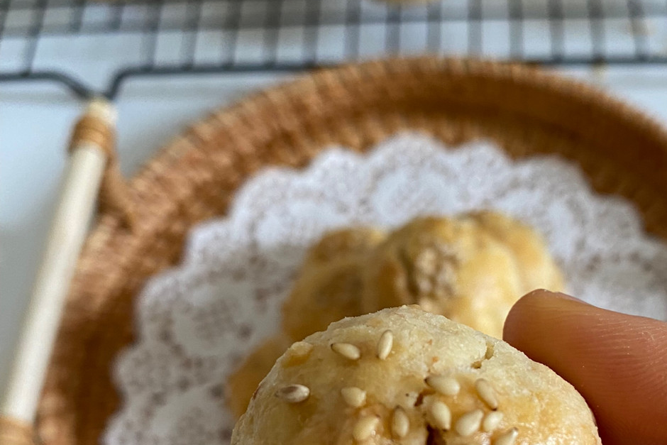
Between the cluster of baked pastry at [406, 276] and the woven rattan tray, the object deeper in the scene is the woven rattan tray.
The actual distance between the white lace doily paper at [253, 293] and the woven rattan tray at [295, 139] is close to 5.5cm.
